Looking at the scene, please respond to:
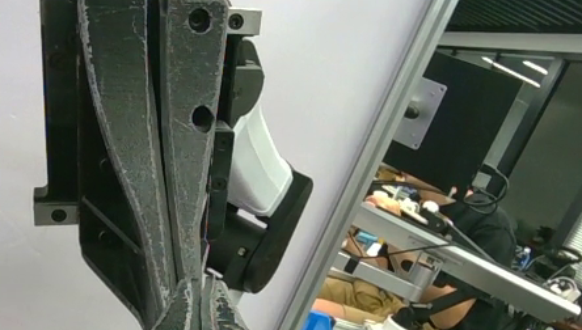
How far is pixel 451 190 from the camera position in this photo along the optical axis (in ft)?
3.311

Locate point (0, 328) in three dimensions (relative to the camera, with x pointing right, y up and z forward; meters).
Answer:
(-0.433, -0.243, 0.776)

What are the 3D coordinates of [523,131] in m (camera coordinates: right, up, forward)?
(1.970, 0.267, 5.242)

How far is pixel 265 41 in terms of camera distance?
0.794 m

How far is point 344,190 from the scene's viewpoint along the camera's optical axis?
2.862 feet

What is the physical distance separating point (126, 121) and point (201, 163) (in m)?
0.028

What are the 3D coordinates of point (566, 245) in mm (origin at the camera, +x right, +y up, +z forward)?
(2115, -642, 4675)

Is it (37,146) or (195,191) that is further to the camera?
(37,146)

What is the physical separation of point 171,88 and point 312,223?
2.282 feet

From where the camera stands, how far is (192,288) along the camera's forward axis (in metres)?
0.135

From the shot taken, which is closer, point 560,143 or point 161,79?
point 161,79

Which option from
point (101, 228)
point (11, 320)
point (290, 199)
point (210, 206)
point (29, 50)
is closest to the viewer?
point (101, 228)

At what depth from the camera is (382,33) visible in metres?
0.838

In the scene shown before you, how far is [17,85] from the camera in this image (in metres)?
0.722

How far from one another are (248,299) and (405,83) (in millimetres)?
398

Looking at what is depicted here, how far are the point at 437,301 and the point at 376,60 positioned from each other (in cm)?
93.2

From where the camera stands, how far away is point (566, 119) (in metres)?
5.018

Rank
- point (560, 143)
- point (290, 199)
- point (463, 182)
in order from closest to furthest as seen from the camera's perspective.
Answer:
1. point (290, 199)
2. point (463, 182)
3. point (560, 143)

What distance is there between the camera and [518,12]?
5.405 meters

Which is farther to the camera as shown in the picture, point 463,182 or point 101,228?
point 463,182

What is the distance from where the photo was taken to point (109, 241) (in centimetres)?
20.8

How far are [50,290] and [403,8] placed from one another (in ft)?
2.122

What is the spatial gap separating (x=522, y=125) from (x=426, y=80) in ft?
15.111
